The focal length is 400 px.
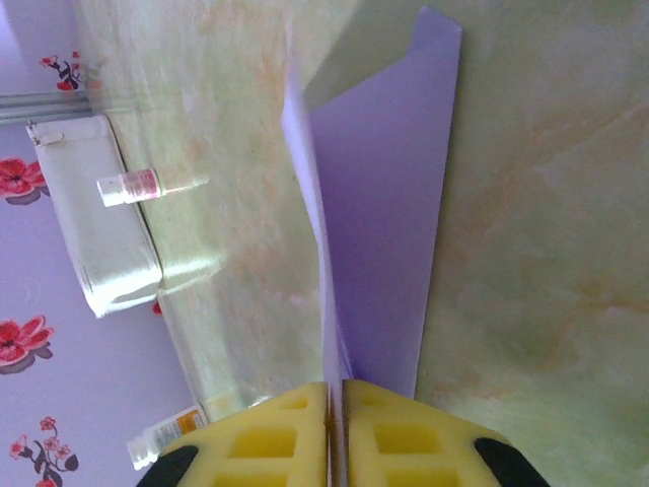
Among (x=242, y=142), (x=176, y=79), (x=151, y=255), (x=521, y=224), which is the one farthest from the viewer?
(x=151, y=255)

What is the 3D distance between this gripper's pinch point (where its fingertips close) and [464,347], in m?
0.04

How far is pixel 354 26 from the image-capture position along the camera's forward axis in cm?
11.3

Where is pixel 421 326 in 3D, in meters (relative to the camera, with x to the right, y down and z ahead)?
(0.029, 0.025, 0.122)

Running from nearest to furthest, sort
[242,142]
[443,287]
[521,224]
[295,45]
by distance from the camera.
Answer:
1. [521,224]
2. [443,287]
3. [295,45]
4. [242,142]

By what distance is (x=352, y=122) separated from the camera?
0.11m

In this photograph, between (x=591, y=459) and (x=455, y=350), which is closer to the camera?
(x=591, y=459)

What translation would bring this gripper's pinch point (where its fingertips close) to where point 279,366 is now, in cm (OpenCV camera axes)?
(-3.2, 4.1, 15.7)

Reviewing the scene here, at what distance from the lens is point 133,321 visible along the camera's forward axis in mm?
697

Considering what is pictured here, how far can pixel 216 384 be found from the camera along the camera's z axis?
17.46 inches

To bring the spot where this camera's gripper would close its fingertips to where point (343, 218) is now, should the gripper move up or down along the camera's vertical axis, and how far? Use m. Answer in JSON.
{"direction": "up", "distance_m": 0.044}

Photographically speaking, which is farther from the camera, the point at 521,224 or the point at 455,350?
the point at 455,350

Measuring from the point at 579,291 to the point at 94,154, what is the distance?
579 mm

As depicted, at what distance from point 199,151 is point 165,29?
7.8cm

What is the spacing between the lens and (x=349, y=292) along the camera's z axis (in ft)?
0.42

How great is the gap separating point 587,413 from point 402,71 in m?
0.09

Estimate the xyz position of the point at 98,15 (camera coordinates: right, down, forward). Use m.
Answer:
(-0.234, -0.234, 0.400)

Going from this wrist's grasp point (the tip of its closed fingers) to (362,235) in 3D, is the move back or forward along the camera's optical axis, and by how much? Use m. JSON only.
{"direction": "forward", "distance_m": 0.027}

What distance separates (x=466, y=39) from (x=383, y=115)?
0.085 ft

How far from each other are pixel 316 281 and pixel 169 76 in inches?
7.47

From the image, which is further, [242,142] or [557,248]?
[242,142]

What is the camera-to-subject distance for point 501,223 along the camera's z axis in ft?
0.30

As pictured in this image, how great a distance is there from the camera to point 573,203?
0.256 ft

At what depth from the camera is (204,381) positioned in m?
0.51

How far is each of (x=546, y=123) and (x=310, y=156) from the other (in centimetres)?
6.5

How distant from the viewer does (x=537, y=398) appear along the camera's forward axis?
98mm

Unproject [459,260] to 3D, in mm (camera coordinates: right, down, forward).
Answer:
(36, 4, 106)
